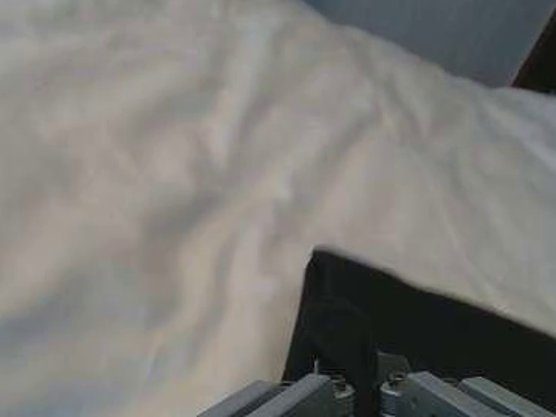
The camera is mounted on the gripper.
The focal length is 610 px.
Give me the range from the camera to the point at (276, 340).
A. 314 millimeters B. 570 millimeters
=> A
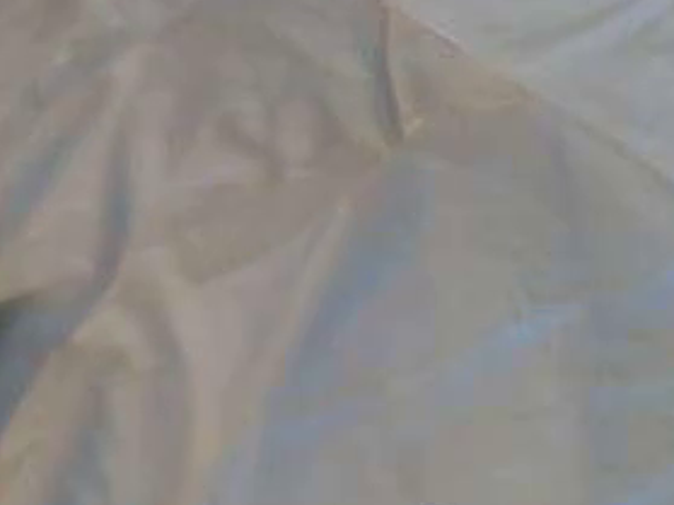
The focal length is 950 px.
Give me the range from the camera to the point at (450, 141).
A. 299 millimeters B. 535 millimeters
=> B
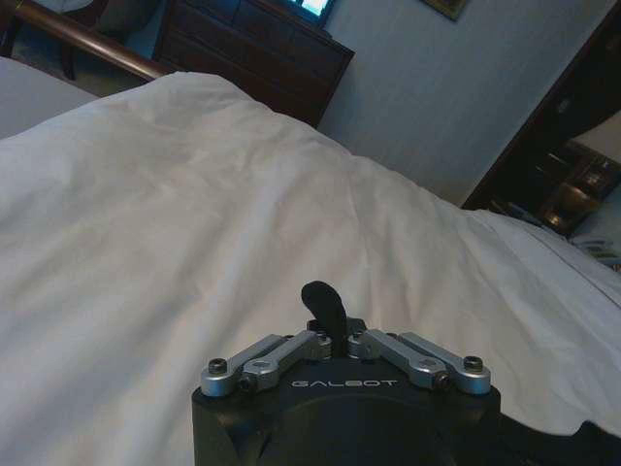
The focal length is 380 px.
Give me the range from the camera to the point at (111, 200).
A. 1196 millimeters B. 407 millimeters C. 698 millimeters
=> B
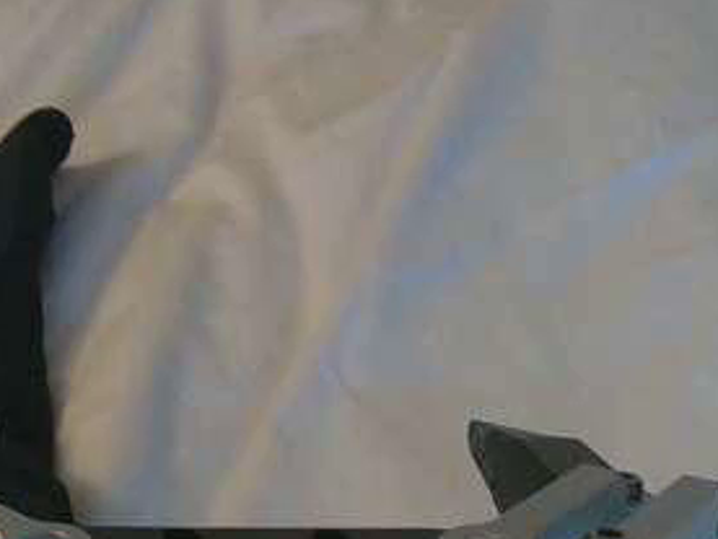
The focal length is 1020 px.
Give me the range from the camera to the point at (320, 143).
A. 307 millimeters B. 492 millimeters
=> B
